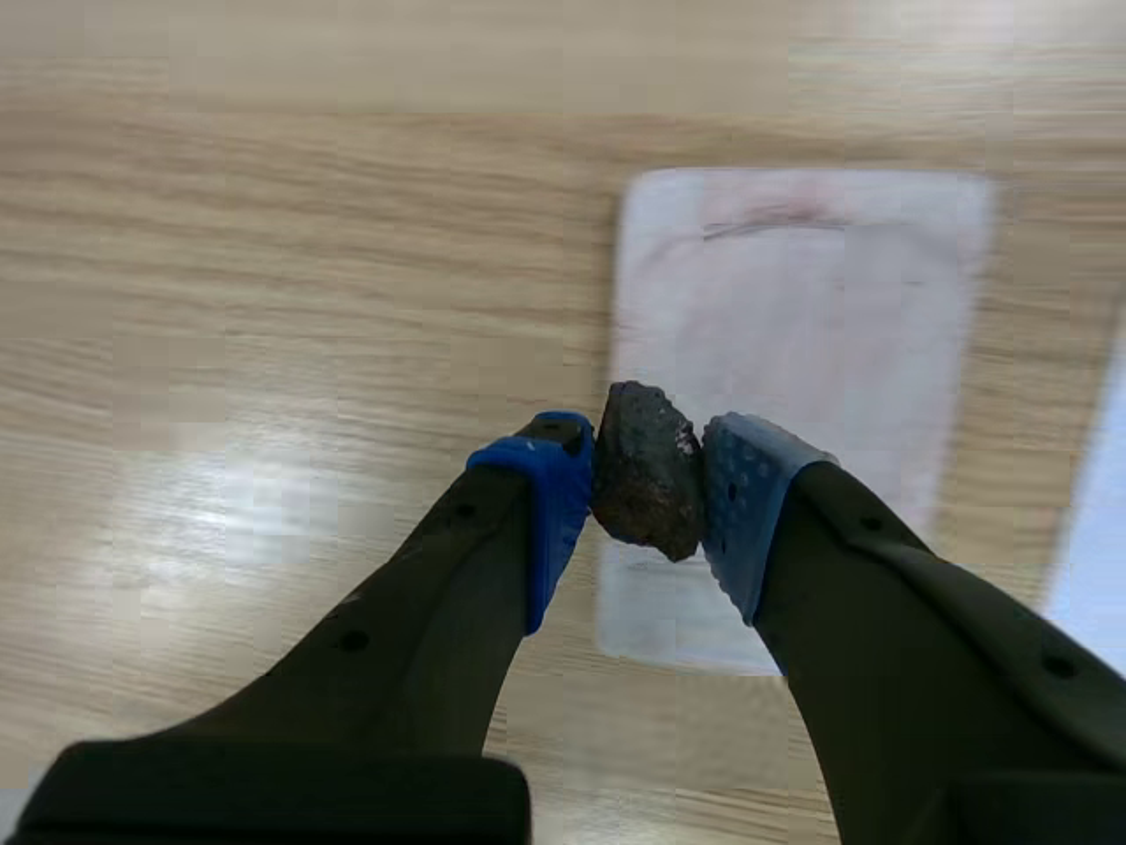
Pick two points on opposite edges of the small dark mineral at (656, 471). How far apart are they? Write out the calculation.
Real size ≈ 2.1 cm
Opposite edges: (595, 467), (703, 474)
Size in the image = sqrt((703 - 595)^2 + (474 - 467)^2) = 108 px
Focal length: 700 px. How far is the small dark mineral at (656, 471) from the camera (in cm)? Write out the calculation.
Depth = focal length * real size / size in the image = 700 * 2.1 / 108 = 13.6 cm
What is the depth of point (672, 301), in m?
0.128
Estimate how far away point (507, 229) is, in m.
0.135
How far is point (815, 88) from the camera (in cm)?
11.9
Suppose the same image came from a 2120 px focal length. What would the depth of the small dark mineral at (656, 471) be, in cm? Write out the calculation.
Depth = focal length * real size / size in the image = 2120 * 2.1 / 108 = 41.2 cm
